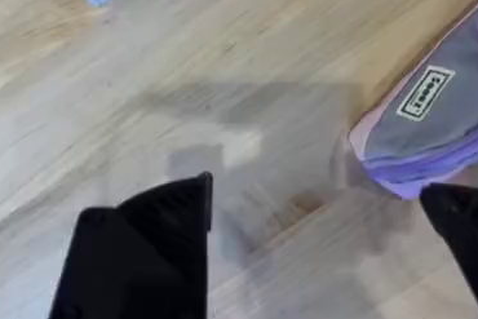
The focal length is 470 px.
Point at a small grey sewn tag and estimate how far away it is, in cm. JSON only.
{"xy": [415, 107], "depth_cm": 32.5}
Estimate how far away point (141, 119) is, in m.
0.386
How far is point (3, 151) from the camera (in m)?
0.395
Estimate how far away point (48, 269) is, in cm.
39.3
